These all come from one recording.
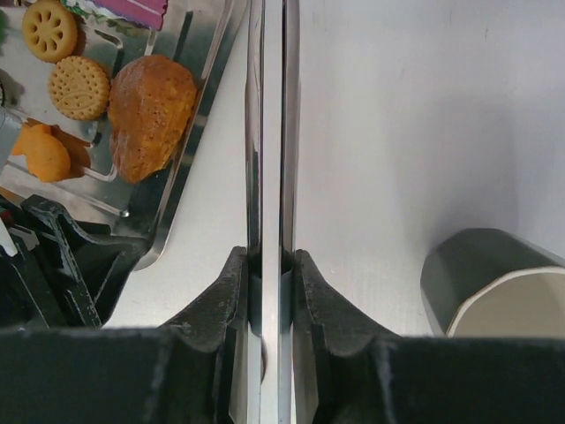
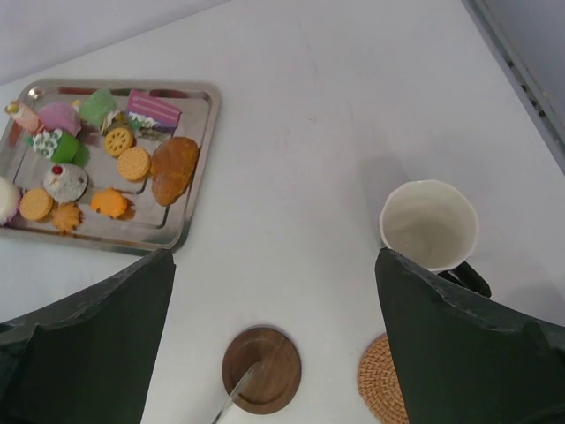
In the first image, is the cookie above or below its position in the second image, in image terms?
above
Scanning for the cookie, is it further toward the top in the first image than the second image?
yes
